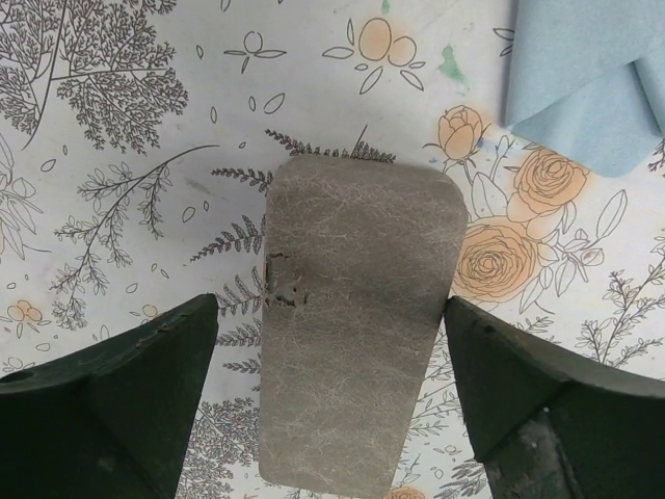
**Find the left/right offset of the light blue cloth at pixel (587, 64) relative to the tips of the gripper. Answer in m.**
Right: 0.085 m

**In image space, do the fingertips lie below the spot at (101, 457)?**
No

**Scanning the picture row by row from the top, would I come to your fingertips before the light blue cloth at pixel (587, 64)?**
No

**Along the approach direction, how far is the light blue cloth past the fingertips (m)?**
0.050 m

